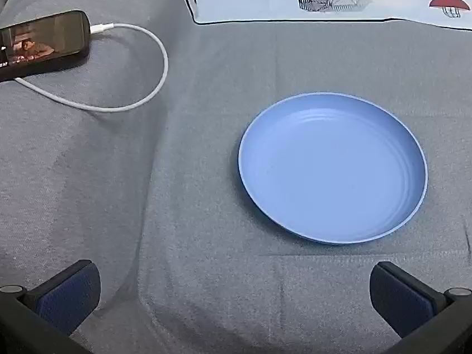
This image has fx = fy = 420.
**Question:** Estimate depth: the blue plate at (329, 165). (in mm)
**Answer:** 434 mm

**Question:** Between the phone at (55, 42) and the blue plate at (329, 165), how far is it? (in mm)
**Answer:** 297 mm

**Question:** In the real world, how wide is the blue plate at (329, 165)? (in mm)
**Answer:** 197 mm

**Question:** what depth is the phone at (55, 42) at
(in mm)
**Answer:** 329 mm

